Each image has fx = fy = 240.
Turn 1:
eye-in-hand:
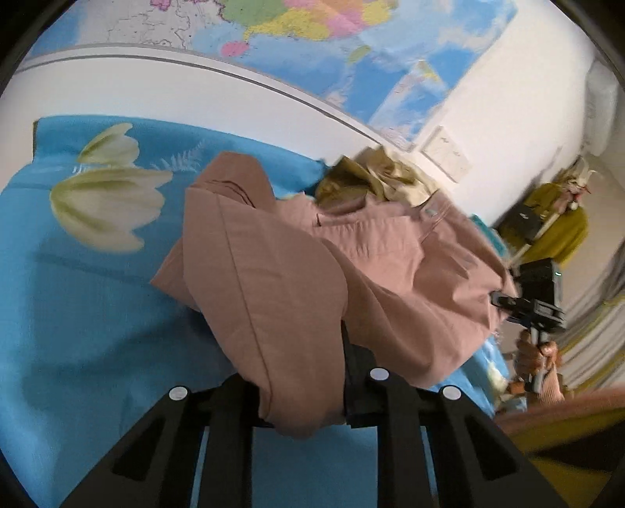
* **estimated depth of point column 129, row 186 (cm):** 21.4
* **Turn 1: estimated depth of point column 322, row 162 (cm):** 44.0
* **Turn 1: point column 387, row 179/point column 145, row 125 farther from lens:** point column 387, row 179
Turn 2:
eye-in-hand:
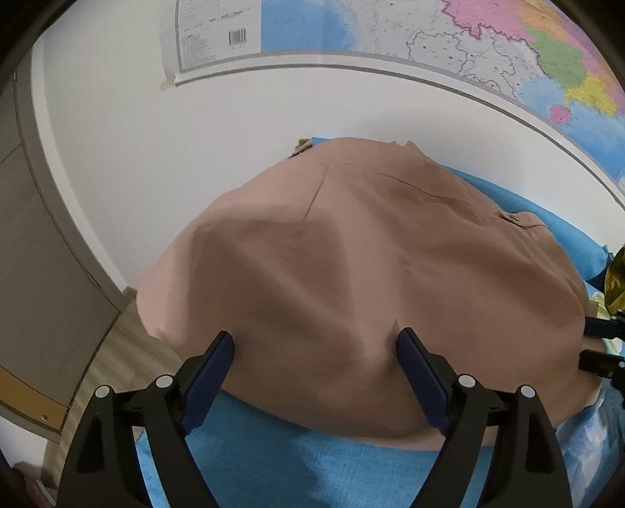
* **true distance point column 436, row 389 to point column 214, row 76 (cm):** 38.3
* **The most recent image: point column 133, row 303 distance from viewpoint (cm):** 97.5
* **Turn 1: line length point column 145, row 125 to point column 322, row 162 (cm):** 32.9
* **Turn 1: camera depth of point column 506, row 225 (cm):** 94.8
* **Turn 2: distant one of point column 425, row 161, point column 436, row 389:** point column 425, row 161
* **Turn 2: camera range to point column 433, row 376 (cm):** 7.4
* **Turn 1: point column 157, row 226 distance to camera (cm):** 20.7
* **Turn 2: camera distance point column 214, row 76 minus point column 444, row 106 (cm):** 3.4
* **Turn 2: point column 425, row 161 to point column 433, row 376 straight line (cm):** 20.3
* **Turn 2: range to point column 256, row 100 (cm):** 25.2
